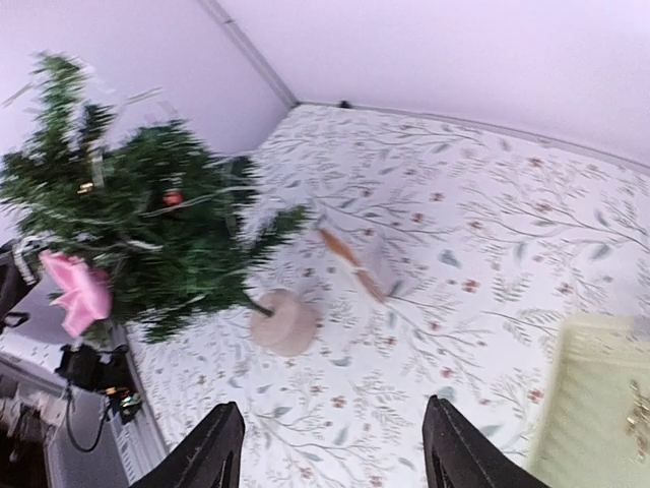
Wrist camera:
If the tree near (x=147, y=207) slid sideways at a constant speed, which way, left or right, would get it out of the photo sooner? left
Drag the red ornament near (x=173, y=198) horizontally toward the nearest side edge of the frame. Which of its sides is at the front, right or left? left
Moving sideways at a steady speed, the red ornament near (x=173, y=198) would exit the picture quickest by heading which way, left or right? left
